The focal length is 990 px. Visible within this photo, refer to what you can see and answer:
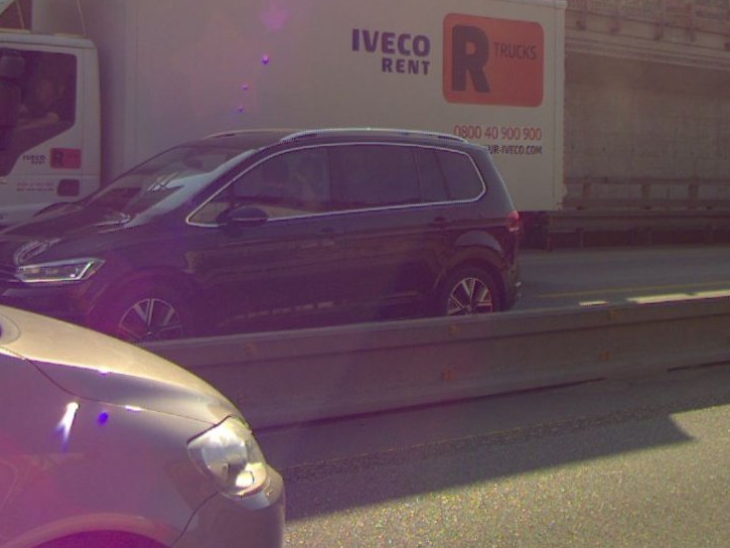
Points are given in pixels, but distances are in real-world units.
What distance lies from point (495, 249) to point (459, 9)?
13.9ft

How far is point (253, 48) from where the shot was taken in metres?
9.79

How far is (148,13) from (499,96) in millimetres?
4822

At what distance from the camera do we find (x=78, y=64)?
9.50m

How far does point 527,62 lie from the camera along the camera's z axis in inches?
489

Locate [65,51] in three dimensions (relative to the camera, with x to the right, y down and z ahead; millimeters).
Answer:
(-3031, -2155, 9605)

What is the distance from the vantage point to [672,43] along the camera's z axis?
2457cm

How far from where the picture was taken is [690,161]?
89.3ft

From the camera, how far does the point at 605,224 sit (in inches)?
826

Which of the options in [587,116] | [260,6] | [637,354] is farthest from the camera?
[587,116]

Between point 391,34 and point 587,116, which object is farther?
point 587,116

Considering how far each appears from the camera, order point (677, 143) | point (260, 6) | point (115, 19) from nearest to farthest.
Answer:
point (115, 19) → point (260, 6) → point (677, 143)

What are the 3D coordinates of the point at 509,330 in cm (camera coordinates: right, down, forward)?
(92, 34, 681)

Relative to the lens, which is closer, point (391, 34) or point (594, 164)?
point (391, 34)

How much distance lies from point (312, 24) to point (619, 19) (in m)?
14.8

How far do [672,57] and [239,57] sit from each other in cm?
1756

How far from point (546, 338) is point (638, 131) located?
65.2 feet

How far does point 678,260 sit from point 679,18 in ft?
37.3

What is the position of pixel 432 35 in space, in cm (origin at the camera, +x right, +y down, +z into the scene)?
(75, -262, 1137)

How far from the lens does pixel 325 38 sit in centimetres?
1036

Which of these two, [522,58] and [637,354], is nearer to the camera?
[637,354]

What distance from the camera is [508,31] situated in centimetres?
1216

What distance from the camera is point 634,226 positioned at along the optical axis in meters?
21.4
